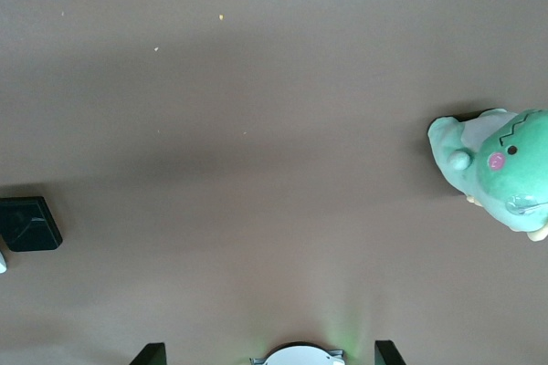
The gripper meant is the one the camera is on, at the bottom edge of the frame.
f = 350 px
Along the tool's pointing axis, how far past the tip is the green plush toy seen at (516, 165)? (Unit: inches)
7 in

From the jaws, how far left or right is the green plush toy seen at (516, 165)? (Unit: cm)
22 cm right

